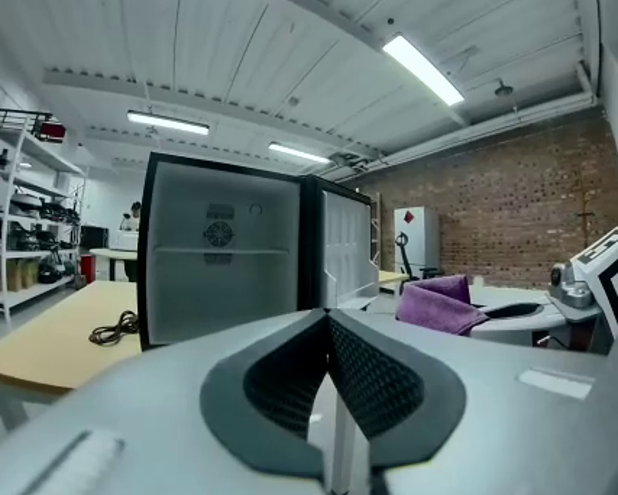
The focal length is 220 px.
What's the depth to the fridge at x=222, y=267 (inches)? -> 26.9 in
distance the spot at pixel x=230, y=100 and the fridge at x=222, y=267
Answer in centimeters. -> 280.2 cm
